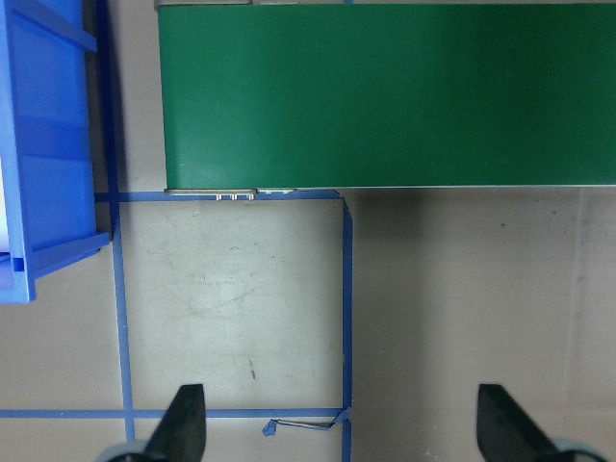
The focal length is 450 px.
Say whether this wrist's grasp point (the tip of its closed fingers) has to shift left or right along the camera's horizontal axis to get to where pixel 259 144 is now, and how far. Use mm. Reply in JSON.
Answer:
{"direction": "left", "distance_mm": 57}

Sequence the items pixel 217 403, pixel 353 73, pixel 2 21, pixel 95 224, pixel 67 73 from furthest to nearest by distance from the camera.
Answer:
pixel 217 403 > pixel 95 224 > pixel 67 73 > pixel 353 73 > pixel 2 21

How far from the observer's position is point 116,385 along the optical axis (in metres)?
0.488

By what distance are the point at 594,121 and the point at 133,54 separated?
1.407 feet

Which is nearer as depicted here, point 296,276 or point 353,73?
point 353,73

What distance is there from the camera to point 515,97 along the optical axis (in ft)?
1.246

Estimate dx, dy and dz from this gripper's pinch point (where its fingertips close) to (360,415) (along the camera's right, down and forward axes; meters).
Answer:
(0.043, 0.144, 0.332)

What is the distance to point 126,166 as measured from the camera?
0.455 m

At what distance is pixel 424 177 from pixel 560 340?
0.254 meters

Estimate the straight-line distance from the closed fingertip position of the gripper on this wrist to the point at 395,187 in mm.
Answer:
255

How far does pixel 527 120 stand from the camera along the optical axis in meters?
0.382

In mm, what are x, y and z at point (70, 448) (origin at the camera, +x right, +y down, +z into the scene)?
(-269, 242, 499)

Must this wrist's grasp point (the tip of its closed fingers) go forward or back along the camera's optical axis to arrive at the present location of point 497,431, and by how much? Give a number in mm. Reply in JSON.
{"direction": "back", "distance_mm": 31}

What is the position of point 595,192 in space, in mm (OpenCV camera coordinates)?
(293, -42, 458)

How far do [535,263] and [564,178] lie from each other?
0.115 m

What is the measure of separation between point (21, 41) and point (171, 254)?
0.740 feet

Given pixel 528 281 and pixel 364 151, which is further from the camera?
pixel 528 281

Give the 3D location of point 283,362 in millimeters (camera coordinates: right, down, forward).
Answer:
(-29, 141, 484)

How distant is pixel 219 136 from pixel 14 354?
0.340m

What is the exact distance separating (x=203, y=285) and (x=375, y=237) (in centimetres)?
18.8

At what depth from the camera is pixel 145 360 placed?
48.4 cm

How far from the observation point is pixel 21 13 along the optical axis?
32.5cm

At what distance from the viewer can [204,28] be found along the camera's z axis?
37.1 cm

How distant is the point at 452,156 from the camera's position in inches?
15.15

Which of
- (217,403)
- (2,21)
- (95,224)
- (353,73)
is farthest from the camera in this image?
(217,403)

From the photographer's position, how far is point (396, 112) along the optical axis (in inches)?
15.02

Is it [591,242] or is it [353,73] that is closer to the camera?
[353,73]
